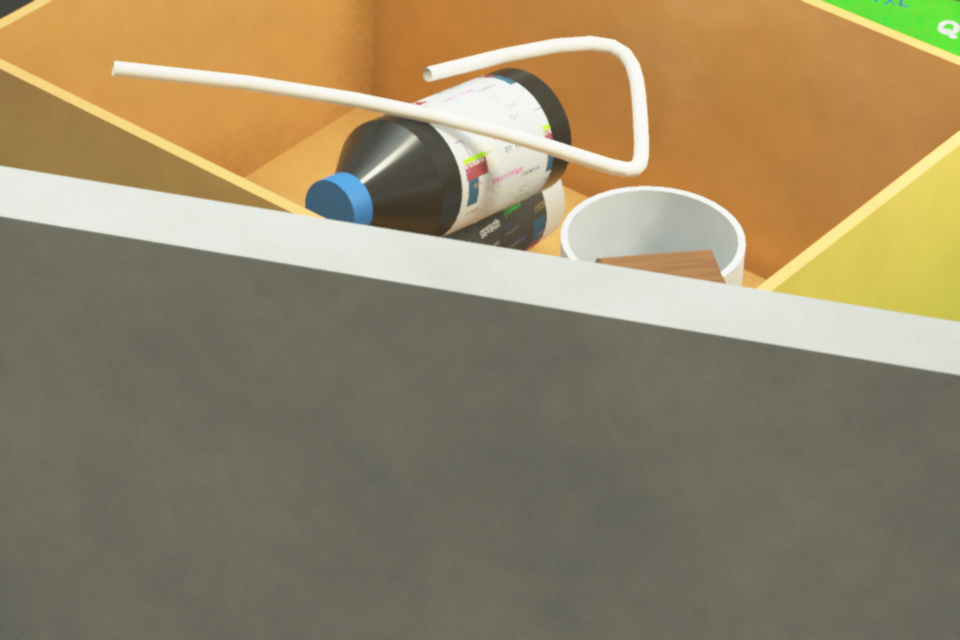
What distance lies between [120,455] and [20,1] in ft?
7.52

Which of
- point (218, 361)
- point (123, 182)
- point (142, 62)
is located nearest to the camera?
point (218, 361)

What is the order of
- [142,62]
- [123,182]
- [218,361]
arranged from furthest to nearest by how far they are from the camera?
[142,62] → [123,182] → [218,361]

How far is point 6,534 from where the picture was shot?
2.699ft

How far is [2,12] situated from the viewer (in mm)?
3022

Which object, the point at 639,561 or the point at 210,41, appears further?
the point at 210,41

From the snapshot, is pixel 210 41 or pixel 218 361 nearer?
pixel 218 361

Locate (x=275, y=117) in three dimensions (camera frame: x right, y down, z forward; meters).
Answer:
(-0.109, -0.108, 1.713)

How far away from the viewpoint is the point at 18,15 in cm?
151.9

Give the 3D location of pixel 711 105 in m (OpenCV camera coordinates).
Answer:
(0.116, -0.107, 1.617)

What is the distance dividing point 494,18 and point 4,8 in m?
1.42

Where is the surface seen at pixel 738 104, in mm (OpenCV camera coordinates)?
(129, -107, 1605)

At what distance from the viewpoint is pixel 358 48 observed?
5.741ft

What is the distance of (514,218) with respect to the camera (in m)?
1.61

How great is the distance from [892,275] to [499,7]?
1.070ft

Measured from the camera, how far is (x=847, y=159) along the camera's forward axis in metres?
1.57

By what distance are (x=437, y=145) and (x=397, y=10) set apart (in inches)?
9.82

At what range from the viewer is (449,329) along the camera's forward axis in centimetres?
75.0

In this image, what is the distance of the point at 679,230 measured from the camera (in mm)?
1574

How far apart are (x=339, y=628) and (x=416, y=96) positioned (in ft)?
3.16

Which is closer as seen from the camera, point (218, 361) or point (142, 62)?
point (218, 361)

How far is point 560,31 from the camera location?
166.2 centimetres

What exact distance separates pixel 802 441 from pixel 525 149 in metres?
0.81
